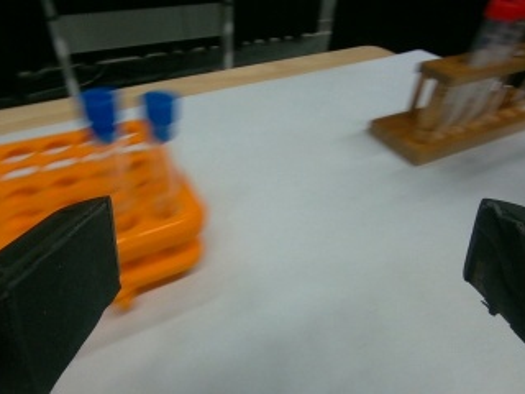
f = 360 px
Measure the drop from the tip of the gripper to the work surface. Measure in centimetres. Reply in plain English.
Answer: The tips are 10.6 centimetres up.
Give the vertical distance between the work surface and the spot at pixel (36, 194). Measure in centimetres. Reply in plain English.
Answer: It's 4.7 centimetres up.
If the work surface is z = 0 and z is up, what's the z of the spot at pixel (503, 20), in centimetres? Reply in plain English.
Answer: Its height is 12.1 centimetres.
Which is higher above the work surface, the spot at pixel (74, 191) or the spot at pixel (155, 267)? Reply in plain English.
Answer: The spot at pixel (74, 191) is higher.
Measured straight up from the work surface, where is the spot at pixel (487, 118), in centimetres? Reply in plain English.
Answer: Its height is 1.9 centimetres.
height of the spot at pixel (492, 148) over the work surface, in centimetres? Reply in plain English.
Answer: Its height is 0.0 centimetres.
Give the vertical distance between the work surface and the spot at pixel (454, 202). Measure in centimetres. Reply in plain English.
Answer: Its height is 0.0 centimetres.
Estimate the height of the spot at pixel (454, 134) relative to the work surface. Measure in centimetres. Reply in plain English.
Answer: It's 1.5 centimetres up.
